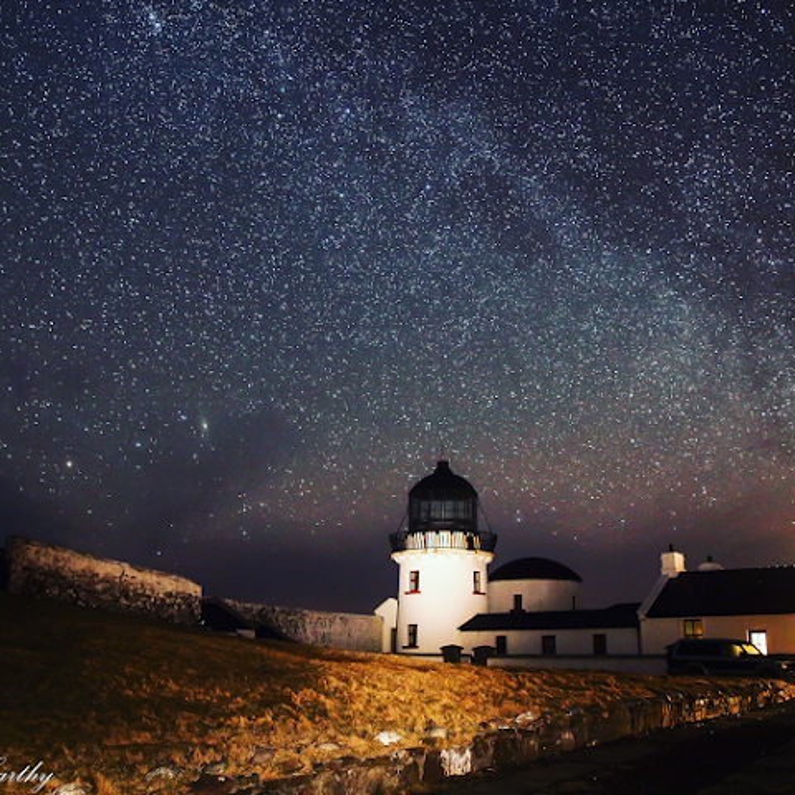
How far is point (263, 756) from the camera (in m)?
7.363
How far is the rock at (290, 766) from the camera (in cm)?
709.4
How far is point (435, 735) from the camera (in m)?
8.809
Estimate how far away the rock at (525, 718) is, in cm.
1014.1
